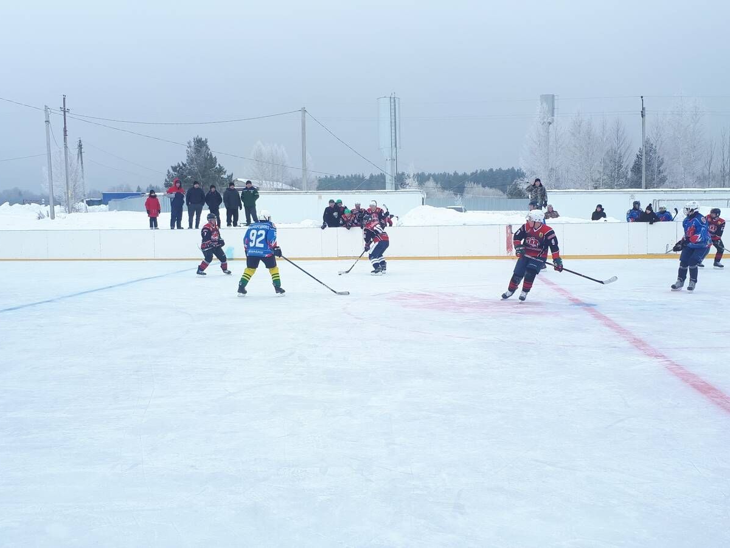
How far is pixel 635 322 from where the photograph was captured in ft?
24.3

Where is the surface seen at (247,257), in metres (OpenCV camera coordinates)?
(-1.50, -0.22, 9.88)

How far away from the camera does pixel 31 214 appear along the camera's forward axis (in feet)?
119

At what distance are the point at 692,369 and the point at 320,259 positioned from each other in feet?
41.9

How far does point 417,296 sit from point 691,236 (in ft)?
11.8

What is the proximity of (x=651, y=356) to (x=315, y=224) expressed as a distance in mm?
15730

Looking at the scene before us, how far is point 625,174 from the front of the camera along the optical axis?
177ft

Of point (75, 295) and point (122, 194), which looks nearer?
point (75, 295)

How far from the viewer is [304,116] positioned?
27.6m

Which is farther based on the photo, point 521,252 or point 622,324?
point 521,252

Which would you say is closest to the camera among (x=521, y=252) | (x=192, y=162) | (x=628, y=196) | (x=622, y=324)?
(x=622, y=324)

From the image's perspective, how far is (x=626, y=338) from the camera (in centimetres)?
643

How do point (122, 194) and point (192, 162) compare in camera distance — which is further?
point (122, 194)

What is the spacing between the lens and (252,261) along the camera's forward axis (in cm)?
980

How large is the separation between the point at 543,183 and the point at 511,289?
1612 inches

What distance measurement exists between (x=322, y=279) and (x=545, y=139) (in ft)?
130

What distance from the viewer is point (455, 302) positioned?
9021 millimetres

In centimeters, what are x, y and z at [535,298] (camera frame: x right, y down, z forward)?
(211, 30, 962)

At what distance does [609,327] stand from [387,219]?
784 centimetres

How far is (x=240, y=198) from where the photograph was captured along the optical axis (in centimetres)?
1879

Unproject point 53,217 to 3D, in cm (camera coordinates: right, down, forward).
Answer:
(-1146, -209, 2814)

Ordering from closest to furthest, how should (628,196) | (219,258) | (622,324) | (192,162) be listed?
(622,324) → (219,258) → (628,196) → (192,162)

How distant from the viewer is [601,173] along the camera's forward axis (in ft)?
167
